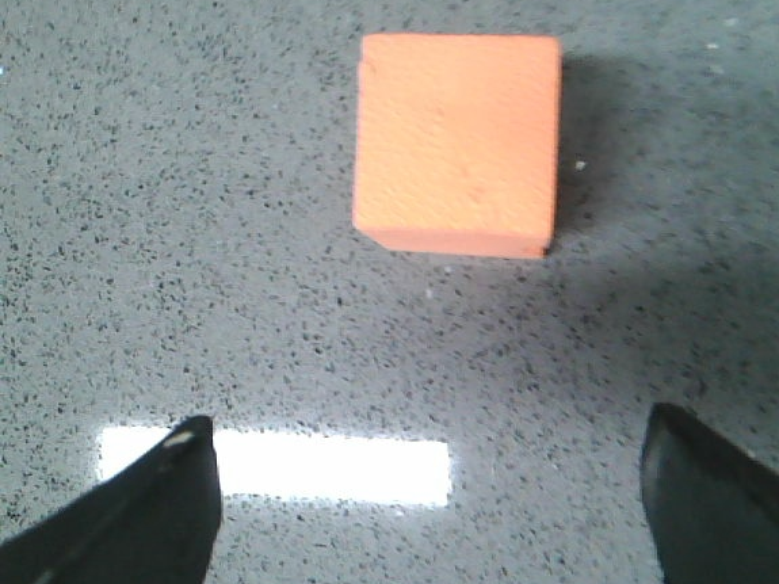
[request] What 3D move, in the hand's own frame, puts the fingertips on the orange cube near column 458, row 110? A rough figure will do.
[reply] 0 cm to the right, 5 cm up and 11 cm forward
